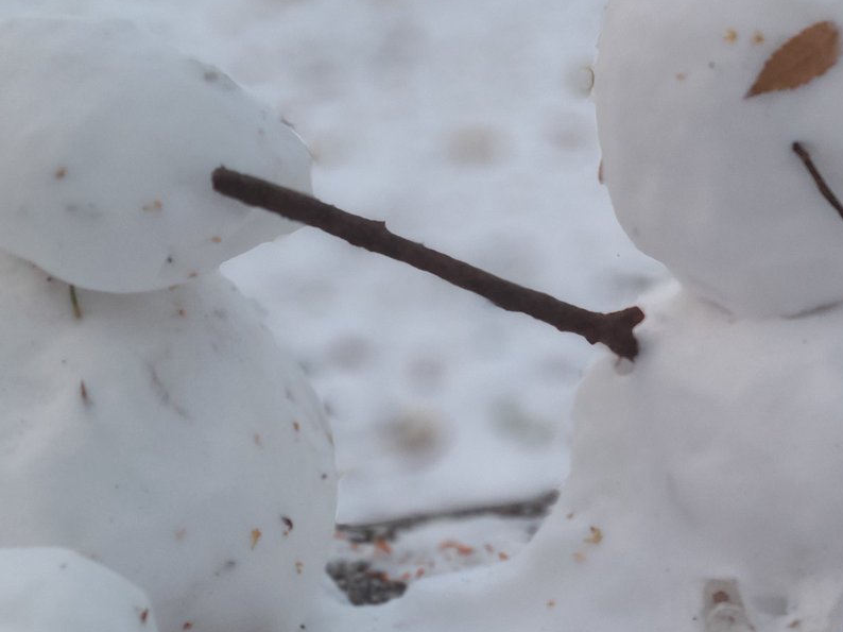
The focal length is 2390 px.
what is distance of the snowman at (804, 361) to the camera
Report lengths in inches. 29.8 in.
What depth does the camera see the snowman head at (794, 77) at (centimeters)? 72.7 cm.
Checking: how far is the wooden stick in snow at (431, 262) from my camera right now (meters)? 0.736 m.
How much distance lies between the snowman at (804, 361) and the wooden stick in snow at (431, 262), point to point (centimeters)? 12.2 cm.
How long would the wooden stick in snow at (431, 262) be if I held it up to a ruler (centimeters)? 13.9 cm.
